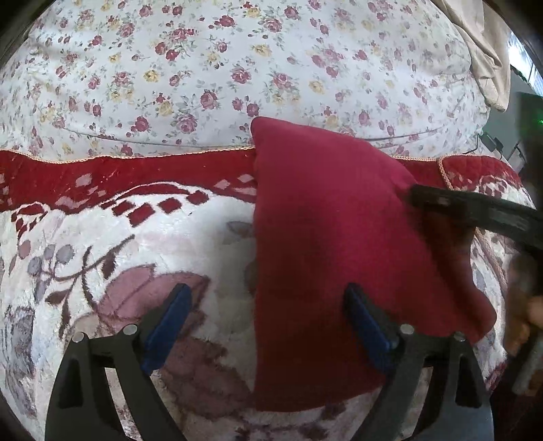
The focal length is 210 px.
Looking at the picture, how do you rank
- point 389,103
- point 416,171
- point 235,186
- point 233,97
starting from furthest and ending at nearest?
point 416,171 → point 389,103 → point 233,97 → point 235,186

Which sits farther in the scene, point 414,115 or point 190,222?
point 414,115

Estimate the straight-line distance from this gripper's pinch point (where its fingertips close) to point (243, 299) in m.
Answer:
0.027

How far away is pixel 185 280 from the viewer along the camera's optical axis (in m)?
0.145

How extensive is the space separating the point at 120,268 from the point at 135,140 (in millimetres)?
227

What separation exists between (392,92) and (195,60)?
1.193ft

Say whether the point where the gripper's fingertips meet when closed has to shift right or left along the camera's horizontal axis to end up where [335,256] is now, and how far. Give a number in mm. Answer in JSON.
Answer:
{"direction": "right", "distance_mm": 40}

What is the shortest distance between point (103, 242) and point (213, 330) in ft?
0.448

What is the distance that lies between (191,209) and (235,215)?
1.77 inches

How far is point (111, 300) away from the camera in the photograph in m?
0.121

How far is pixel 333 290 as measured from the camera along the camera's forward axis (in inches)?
4.32

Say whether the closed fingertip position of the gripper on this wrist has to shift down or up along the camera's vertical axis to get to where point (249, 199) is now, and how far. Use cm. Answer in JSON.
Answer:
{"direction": "up", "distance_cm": 6.4}

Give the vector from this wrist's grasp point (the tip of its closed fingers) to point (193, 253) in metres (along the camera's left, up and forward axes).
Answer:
(0.061, 0.014, 0.032)

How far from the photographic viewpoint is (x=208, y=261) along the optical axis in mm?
160

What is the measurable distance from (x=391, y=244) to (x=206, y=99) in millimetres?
297

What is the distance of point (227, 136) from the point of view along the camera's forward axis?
29.3 cm

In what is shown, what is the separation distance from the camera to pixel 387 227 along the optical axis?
0.134 m

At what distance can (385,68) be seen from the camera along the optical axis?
28.4 cm

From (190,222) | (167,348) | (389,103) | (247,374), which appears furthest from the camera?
(389,103)

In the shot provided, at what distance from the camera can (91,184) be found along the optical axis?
0.209 m

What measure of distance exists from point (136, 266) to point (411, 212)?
23.0cm

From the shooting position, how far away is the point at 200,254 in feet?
0.535

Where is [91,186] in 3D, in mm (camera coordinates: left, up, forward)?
(245, 56, 207)

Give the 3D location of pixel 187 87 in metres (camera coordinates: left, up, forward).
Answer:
(0.119, 0.206, 0.239)

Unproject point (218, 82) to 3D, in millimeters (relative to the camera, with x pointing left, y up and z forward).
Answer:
(74, 212, 246)

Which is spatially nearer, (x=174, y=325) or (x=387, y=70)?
(x=174, y=325)

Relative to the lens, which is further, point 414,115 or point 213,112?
point 414,115
